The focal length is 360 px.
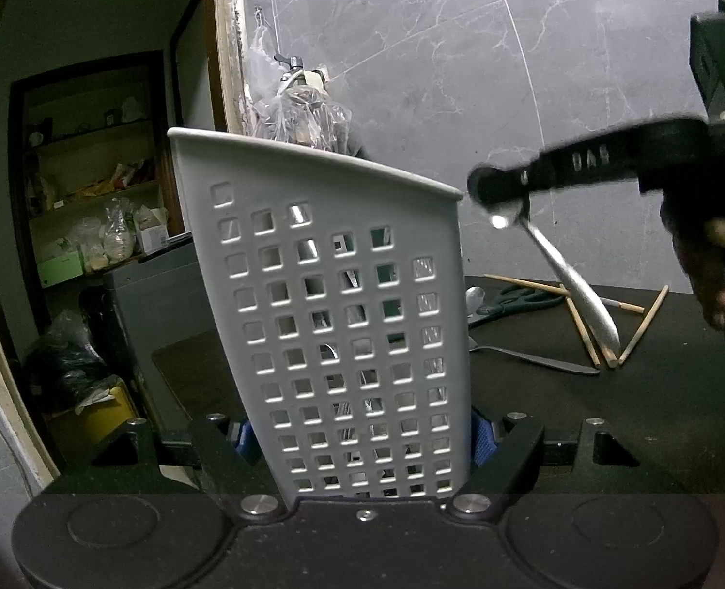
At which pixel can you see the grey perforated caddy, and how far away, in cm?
(343, 327), 8.8 cm

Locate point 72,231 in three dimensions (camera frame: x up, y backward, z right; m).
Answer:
(0.344, -1.443, -1.507)

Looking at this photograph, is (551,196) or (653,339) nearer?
(653,339)

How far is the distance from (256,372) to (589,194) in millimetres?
490

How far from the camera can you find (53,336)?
47.52 inches

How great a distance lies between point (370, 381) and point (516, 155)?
500 millimetres

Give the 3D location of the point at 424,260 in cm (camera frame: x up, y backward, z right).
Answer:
(0.8, -8.8, 1.5)

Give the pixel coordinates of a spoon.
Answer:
(571,279)

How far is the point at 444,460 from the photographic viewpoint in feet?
0.330

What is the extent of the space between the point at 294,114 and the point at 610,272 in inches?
22.23

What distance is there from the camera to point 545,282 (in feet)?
1.614

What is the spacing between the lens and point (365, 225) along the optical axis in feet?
0.268

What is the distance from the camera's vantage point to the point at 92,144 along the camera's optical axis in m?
1.443

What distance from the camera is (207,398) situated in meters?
0.317

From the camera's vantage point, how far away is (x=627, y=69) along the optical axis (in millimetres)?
299

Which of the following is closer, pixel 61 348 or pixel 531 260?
pixel 531 260

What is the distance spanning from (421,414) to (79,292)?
198.2cm

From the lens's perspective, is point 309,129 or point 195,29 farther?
point 195,29

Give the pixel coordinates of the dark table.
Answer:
[653, 405]

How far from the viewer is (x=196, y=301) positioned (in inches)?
43.19
